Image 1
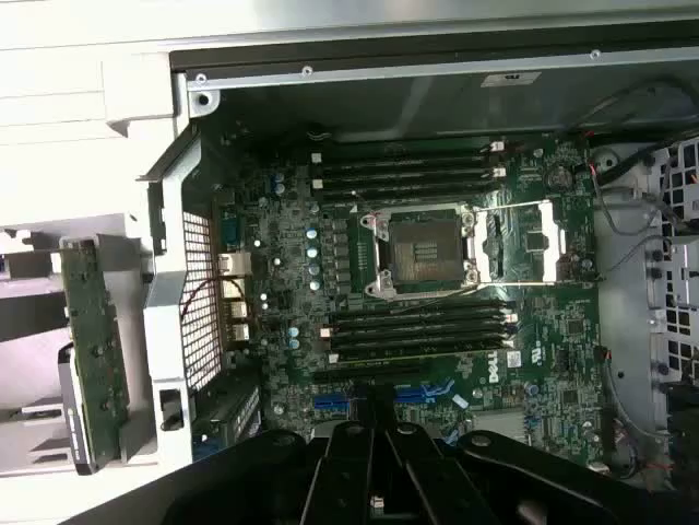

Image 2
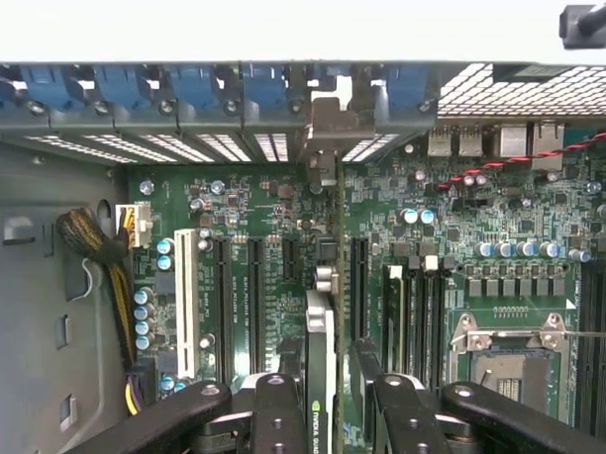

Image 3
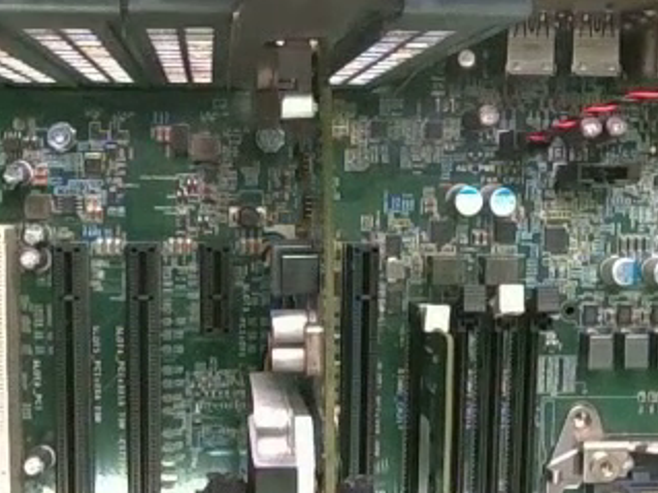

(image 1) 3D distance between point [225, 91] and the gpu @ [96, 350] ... 21.6 cm.
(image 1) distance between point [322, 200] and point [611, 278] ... 25.6 cm.
